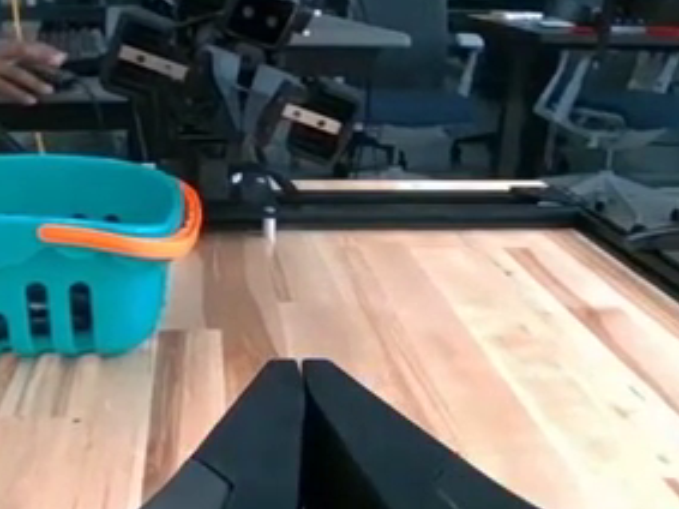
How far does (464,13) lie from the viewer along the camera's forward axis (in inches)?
139.36

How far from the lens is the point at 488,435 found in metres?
0.457

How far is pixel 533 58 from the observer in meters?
3.541

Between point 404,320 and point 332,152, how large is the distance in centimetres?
14.2

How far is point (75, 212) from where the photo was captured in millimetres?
597

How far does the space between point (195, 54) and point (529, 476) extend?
0.355m

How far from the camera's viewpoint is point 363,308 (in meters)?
0.612

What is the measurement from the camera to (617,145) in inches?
148.79

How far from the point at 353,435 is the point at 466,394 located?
0.430 meters

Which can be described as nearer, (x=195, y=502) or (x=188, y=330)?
(x=195, y=502)

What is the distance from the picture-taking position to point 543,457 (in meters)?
0.441

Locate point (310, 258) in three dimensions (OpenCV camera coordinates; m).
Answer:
(-0.029, 0.004, 0.709)

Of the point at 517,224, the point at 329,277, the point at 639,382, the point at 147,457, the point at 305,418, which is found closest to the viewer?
the point at 305,418

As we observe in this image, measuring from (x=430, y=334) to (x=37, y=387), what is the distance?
0.279 m

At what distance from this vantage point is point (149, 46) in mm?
542

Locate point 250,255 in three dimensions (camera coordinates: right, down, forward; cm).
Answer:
(-8.3, 0.1, 70.5)

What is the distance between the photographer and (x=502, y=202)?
87.5 centimetres

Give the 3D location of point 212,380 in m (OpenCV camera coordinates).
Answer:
(-0.082, 0.080, 0.488)

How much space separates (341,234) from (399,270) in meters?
0.104

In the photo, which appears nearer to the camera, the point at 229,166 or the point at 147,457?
the point at 147,457

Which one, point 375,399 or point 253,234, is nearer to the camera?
point 375,399

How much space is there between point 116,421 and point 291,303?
8.19 inches

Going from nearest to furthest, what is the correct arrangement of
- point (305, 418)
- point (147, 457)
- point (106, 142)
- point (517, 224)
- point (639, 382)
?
point (305, 418)
point (147, 457)
point (639, 382)
point (517, 224)
point (106, 142)
